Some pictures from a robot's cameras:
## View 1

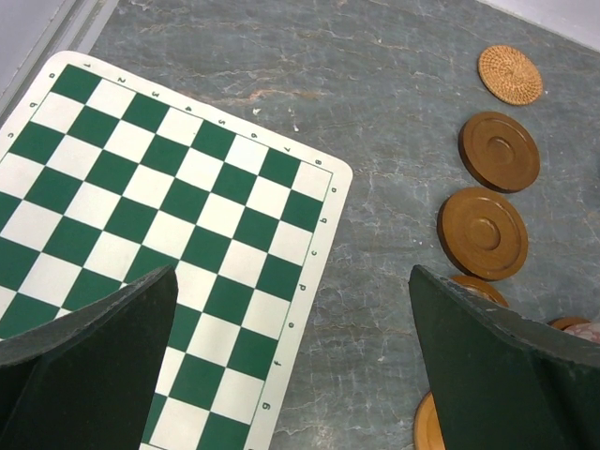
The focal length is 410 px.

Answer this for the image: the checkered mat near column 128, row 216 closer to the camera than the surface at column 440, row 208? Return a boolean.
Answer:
true
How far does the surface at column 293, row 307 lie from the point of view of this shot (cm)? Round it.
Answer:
38 cm
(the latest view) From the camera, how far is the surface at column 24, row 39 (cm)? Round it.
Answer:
41 cm
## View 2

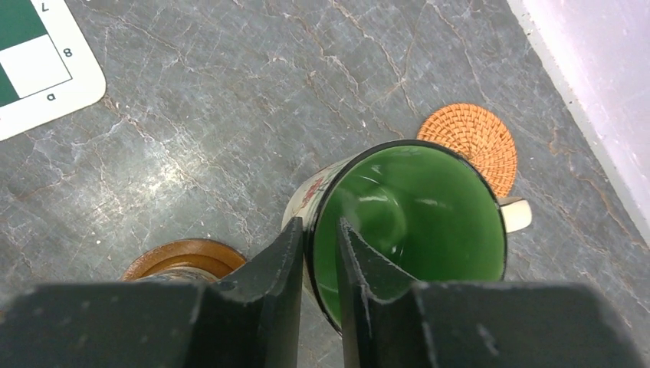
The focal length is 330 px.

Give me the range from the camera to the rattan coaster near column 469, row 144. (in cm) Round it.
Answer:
29 cm
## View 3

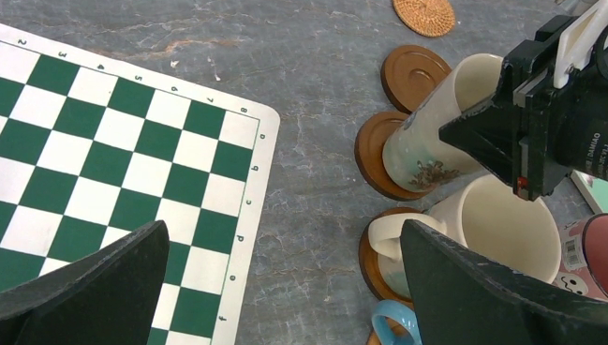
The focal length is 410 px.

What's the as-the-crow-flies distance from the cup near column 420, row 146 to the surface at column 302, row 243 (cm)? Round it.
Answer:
15 cm
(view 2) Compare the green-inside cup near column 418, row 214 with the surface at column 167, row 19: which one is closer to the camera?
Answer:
the green-inside cup near column 418, row 214
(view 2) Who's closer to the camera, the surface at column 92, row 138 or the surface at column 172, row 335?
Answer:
the surface at column 172, row 335
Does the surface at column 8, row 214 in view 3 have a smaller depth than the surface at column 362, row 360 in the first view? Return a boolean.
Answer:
true
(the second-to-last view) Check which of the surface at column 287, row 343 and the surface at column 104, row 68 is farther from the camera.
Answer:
the surface at column 104, row 68
